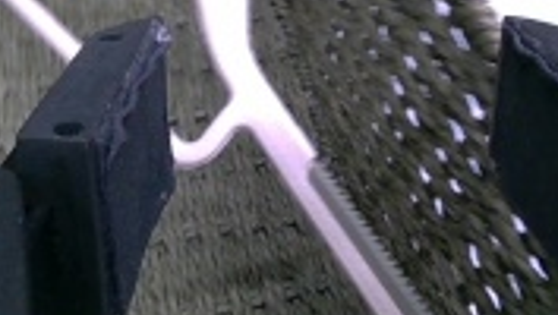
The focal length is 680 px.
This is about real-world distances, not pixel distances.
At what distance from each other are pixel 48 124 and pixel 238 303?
0.158 meters

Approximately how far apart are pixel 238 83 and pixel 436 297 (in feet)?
0.380

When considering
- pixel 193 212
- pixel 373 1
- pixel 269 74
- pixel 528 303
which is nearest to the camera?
pixel 528 303

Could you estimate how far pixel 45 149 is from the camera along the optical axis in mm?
76

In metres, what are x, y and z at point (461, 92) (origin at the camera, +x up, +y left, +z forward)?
(0.016, -0.045, 0.165)

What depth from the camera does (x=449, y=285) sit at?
187mm

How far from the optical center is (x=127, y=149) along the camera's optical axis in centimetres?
8.6

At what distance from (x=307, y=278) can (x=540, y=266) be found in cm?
10.0

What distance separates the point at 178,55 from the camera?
10.68 inches

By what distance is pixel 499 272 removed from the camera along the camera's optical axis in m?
0.163

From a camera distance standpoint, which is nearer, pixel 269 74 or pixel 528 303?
pixel 528 303

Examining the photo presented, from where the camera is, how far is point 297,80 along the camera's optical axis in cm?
27.2

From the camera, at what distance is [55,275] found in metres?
0.082

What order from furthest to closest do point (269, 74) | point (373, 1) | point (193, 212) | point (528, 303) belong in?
point (269, 74), point (193, 212), point (373, 1), point (528, 303)

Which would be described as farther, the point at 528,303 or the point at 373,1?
the point at 373,1

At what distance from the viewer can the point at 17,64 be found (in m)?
0.259

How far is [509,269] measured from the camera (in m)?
0.160

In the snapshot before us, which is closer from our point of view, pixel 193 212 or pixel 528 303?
pixel 528 303

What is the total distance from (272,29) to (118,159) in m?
0.209

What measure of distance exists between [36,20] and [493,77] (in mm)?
193

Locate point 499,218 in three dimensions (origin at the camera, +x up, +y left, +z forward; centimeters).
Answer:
(-1.4, -5.1, 16.0)

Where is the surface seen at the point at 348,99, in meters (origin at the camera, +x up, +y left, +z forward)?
(0.020, -0.023, 0.231)

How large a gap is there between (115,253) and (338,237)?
0.165 m
